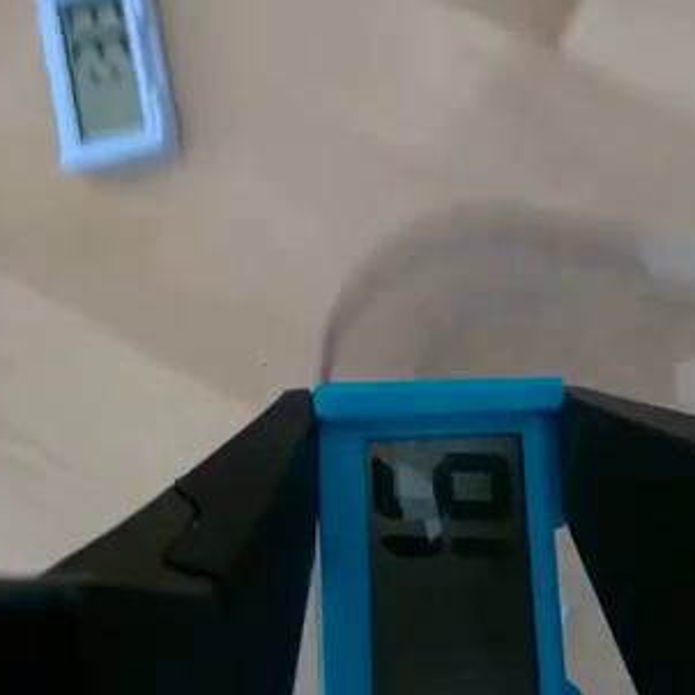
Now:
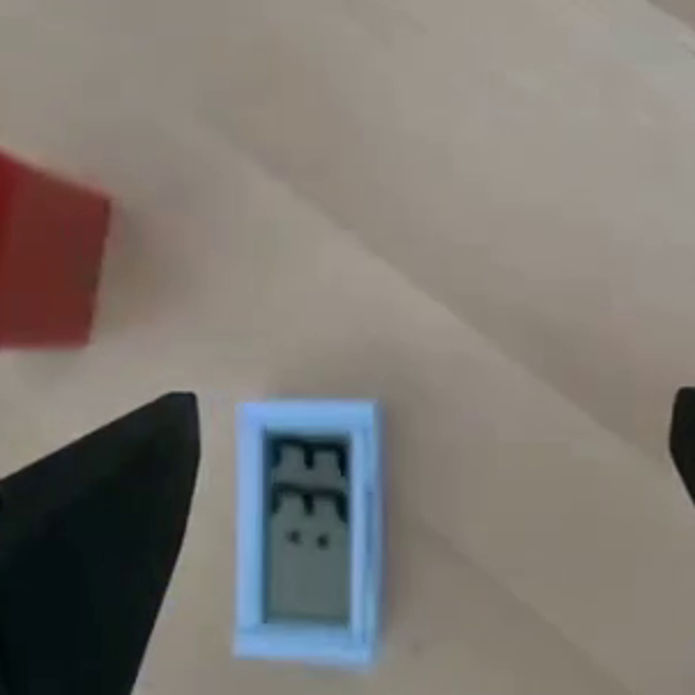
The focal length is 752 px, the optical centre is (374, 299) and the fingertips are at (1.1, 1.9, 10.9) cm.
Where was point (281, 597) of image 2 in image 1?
[91, 122]
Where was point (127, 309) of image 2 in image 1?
out of view
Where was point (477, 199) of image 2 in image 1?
out of view
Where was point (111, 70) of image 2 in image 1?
out of view
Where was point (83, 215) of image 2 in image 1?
out of view
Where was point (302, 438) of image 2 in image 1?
out of view
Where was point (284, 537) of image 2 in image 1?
[87, 77]
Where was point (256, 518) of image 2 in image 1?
[62, 68]
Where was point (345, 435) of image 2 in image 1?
out of view
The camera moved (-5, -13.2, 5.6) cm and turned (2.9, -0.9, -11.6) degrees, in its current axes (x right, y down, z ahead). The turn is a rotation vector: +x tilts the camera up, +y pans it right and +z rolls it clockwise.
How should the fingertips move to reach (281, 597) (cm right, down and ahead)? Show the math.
Same point in image 1: (91, 122)
Lens distortion: small
Corrected for the turn = (91, 122) rotated by (-2.9, 0.9, 11.6) degrees = (144, 111)
Shift in y = 111 - 597 = -486 px
Pixels from centre = 111 - 299 = -188 px
Depth = (focal length * move down - pixels from centre * move ahead) / shift = (752 * (-13.2) - (-188) * 5.6) / (-486) = (-9926.4 - (-1052.8)) / (-486) = -8873.6 / (-486) = 18.3 cm
Right of the camera = (x - centre x) * depth / focal length = (281 - 374) * 18.3 / 752 = -2.3 cm
Down from the camera = (y - centre y) * depth / focal length = (597 - 299) * 18.3 / 752 = 7.3 cm
From the fingertips = (right, down, depth) - fingertips = (-2.3, 7.3, 18.3) - (1.1, 1.9, 10.9) = (-3.4, 5.4, 7.4) cm
Between the fingers? no
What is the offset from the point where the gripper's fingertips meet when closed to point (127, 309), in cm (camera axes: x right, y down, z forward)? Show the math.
Same point in image 1: out of view, so can't triangulate
Estimated depth: about 20.7 cm
Right of the camera = (x - centre x) * depth / focal length = (127 - 374) * 20.7 / 752 = -6.8 cm
Down from the camera = (y - centre y) * depth / focal length = (309 - 299) * 20.7 / 752 = 0.3 cm
From the fingertips = (right, down, depth) - fingertips = (-6.8, 0.3, 20.7) - (1.1, 1.9, 10.9) = (-7.9, -1.6, 9.8) cm
Between the fingers? no
